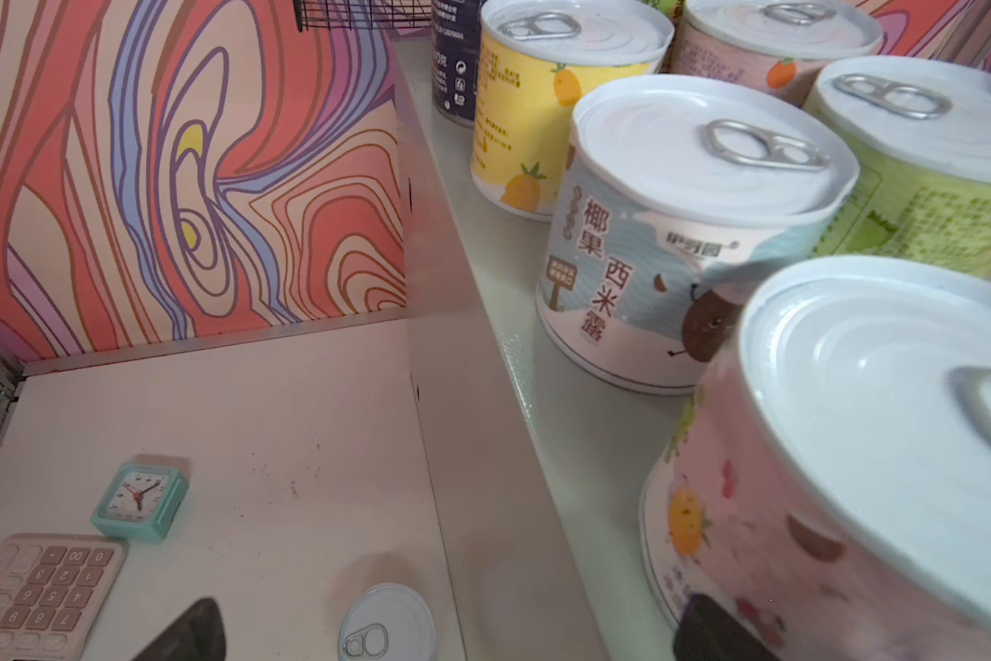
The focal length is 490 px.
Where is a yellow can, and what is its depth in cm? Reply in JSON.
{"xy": [564, 38], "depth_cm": 18.7}
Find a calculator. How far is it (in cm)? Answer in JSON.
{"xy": [1, 651], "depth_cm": 39.3}
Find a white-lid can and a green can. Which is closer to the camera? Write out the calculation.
White-lid can: pixel (388, 626), depth ≈ 37.6 cm
Green can: pixel (975, 158), depth ≈ 14.0 cm
Depths: 14.0 < 37.6
Answer: green can
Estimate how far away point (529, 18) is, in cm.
19.7
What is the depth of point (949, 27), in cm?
59.8
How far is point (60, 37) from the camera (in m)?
0.420
